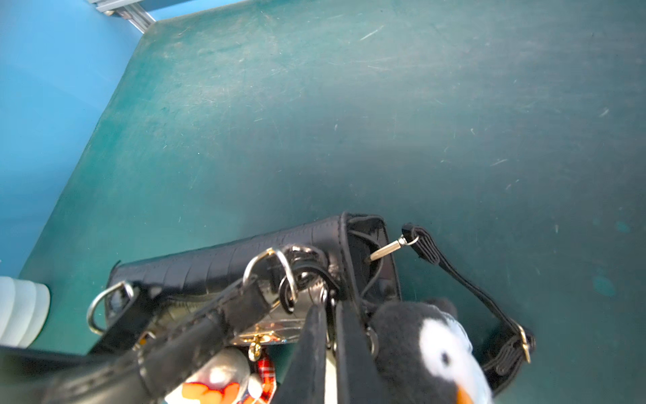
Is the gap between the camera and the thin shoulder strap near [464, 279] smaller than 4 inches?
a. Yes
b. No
b.
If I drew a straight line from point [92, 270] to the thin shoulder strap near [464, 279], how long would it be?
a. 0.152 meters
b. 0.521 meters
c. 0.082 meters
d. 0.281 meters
b.
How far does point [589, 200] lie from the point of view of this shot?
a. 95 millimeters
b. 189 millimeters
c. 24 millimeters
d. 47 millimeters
b.
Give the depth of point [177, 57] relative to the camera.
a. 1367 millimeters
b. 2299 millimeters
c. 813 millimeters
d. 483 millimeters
d.
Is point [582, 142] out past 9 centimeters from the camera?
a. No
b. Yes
b.
